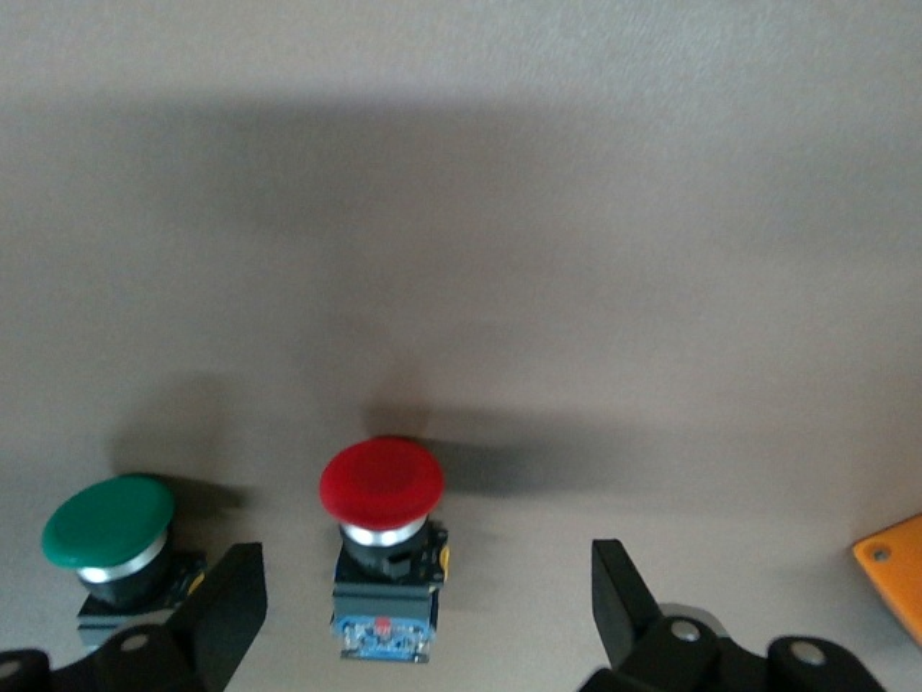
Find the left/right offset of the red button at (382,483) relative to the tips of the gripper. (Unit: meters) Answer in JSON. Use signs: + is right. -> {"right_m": -0.015}
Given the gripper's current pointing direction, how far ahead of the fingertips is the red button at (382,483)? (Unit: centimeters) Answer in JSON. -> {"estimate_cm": 1.3}
